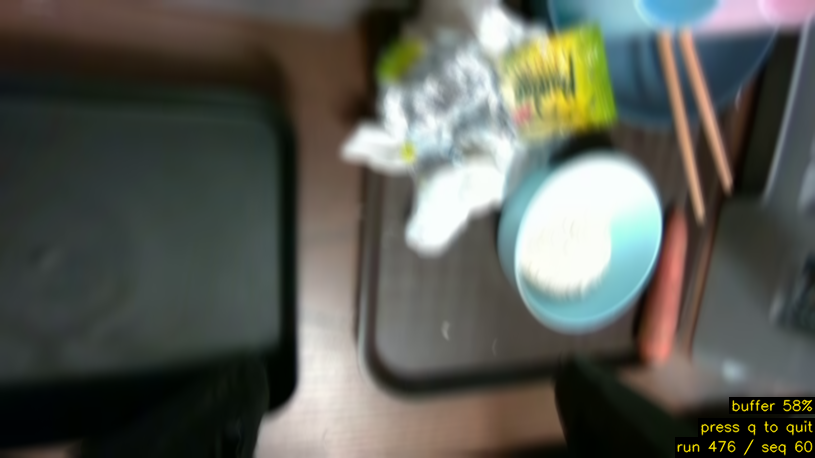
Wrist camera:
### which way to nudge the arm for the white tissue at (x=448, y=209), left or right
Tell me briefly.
right

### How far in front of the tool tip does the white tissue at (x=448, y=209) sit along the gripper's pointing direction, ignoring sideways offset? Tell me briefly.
181 mm ahead.

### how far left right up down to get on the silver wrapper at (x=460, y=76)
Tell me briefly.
Shift 28 mm to the right and 47 mm up.

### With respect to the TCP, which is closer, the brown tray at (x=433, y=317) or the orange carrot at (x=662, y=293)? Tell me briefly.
Should be the brown tray.

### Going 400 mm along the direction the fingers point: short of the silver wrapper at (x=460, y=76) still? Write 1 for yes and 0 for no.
0

